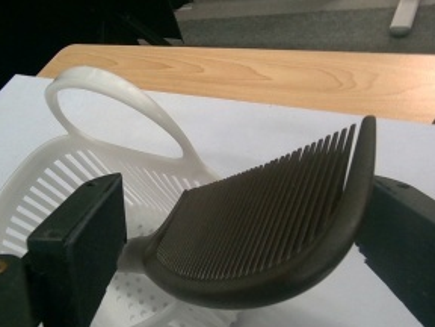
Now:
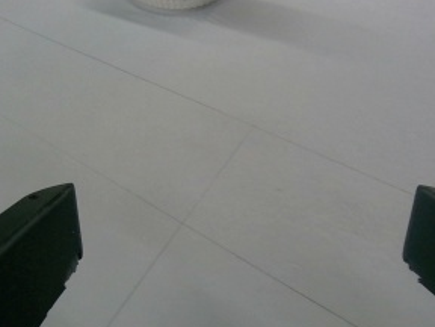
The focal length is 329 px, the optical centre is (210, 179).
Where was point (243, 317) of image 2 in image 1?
out of view
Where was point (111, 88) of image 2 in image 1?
out of view
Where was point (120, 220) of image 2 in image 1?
out of view
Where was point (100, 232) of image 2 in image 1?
out of view
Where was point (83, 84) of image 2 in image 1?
out of view
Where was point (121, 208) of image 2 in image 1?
out of view
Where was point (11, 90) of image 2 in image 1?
out of view
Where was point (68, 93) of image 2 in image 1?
out of view
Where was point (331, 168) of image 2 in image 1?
out of view
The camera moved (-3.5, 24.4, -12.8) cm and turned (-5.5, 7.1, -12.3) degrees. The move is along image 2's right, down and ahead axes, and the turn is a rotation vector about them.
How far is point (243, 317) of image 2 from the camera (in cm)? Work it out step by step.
In image 1: out of view, so can't triangulate
Depth by eye ≈ 18.1 cm
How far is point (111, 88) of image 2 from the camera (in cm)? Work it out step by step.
In image 1: out of view, so can't triangulate
Depth by eye ≈ 28.1 cm
